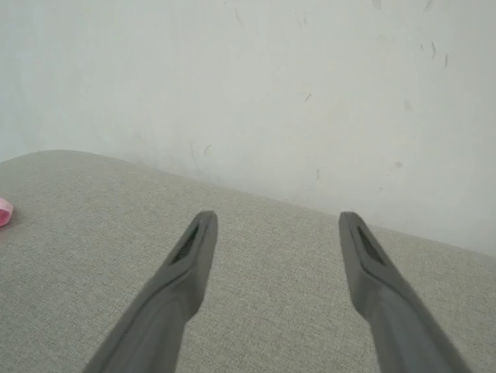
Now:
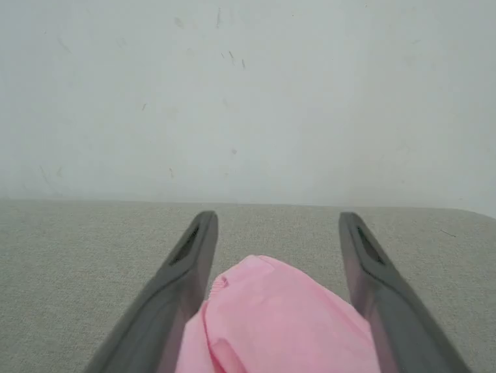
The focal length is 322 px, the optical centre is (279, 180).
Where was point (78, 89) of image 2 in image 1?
[242, 69]
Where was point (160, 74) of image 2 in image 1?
[335, 63]
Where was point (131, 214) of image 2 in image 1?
[278, 221]
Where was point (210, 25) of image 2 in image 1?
[415, 9]
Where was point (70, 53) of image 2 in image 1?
[243, 29]
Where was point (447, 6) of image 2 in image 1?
out of view
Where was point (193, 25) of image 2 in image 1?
[393, 7]
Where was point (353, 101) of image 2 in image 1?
out of view
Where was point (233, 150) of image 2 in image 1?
[397, 165]
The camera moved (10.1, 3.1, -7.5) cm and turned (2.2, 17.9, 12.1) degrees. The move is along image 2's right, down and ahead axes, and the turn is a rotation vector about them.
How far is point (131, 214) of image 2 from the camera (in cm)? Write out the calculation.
In image 1: (278, 221)
Lens distortion: small
Corrected for the turn = (278, 221) rotated by (-2.2, -17.9, -12.1) degrees = (185, 246)
Disparity in x = 185 − 131 = 54 px
Pixels from centre = 185 − 279 = -94 px
Depth = (focal length × move right − pixels from centre × move ahead) / disparity = (322 × 10.1 − (-94) × (-7.5)) / 54 = (3252.2 − 705) / 54 = 2547.2 / 54 = 47.2 cm
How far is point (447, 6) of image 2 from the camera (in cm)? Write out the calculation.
In image 1: out of view, so can't triangulate
Depth ≈ 46.3 cm
